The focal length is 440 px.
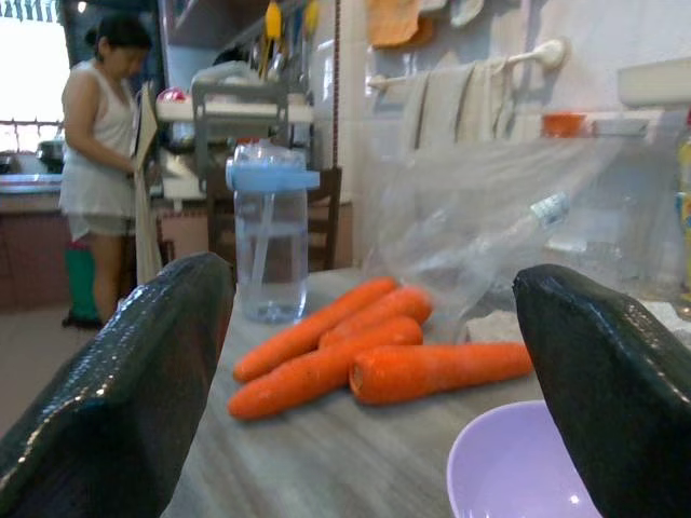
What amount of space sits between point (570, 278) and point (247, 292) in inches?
17.30

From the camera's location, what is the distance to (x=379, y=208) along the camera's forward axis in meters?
0.491

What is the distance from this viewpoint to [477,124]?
0.919 meters

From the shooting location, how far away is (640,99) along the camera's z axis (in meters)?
0.517

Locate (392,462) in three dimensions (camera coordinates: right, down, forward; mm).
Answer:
(30, 138, 291)

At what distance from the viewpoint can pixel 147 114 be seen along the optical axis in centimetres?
120.1

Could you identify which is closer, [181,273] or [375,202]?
[181,273]

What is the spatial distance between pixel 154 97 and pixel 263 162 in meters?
0.917

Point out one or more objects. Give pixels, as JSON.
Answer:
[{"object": "lilac bowl", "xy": [518, 475]}, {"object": "water bottle", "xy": [271, 243]}, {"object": "person", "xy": [98, 162]}]

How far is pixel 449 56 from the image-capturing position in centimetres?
99.8

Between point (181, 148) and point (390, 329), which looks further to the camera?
point (181, 148)

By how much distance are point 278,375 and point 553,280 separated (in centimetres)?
28.0

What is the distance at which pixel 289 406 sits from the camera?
334 millimetres

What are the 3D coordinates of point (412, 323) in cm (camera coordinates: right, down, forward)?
(6.2, 6.5, 41.1)

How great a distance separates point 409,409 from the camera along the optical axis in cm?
34.5

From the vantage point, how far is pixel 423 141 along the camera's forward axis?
1077 millimetres

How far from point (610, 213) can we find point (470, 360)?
0.347 m

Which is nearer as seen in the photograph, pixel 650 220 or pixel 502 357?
pixel 502 357
